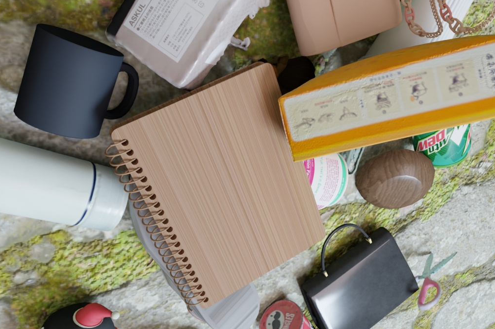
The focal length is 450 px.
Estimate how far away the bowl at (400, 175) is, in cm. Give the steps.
Edges: (355, 178), (434, 178)
Physical size ≈ 11.6 cm
Size in the image = 434 - 355 = 79 px
Depth = focal length * physical size / size in the image = 450 * 11.6 / 79 = 66.1 cm
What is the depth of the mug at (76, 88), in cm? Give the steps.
Edges: (24, 71), (134, 101)
Physical size ≈ 10.4 cm
Size in the image = sqrt((134 - 24)^2 + (101 - 71)^2) = 114 px
Depth = focal length * physical size / size in the image = 450 * 10.4 / 114 = 41.1 cm
